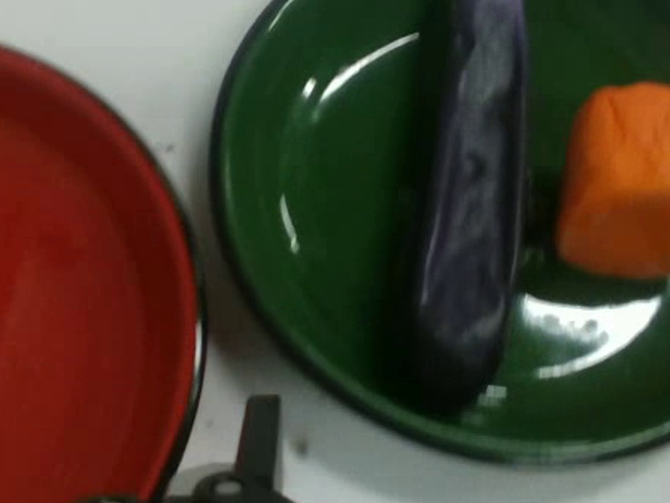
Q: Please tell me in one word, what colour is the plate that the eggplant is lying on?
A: Green
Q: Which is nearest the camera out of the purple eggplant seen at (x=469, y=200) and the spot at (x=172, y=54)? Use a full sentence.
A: Looking at the purple eggplant seen at (x=469, y=200) and the spot at (x=172, y=54), the camera sits closer to the purple eggplant seen at (x=469, y=200).
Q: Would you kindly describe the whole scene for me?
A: Two shiny plates, one red and one green, sit on a white surface, both partly cut off by the photo's edges. A long dark purple eggplant and a chunky orange piece that looks like carrot lie on the green plate. Part of a black gripper shows at the bottom edge.
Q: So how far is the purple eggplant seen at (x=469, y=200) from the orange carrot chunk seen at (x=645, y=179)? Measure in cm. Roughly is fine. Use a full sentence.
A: Measured point to point, the purple eggplant seen at (x=469, y=200) and the orange carrot chunk seen at (x=645, y=179) are 6 centimeters apart.
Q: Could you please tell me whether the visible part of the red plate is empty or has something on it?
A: The visible part of the red plate is empty.
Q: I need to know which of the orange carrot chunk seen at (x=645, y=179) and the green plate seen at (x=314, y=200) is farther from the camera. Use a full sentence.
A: As for the orange carrot chunk seen at (x=645, y=179) and the green plate seen at (x=314, y=200), the farther away is the green plate.
